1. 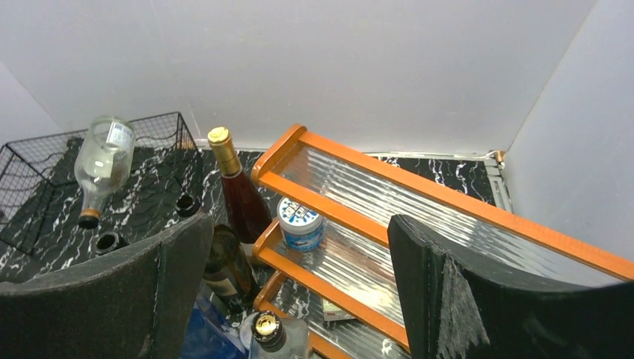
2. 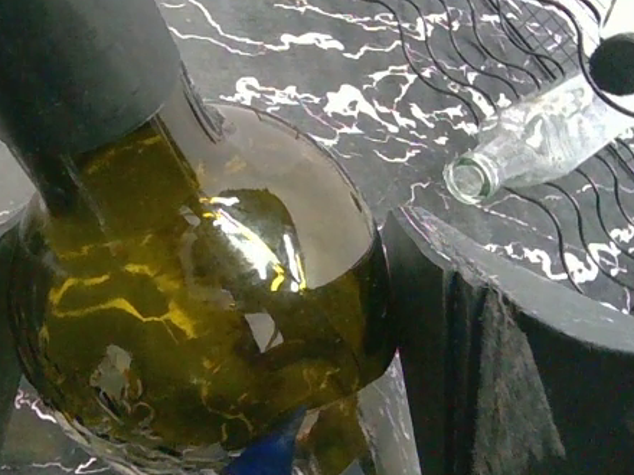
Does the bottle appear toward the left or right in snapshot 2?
Right

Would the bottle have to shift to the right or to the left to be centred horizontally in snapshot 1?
Right

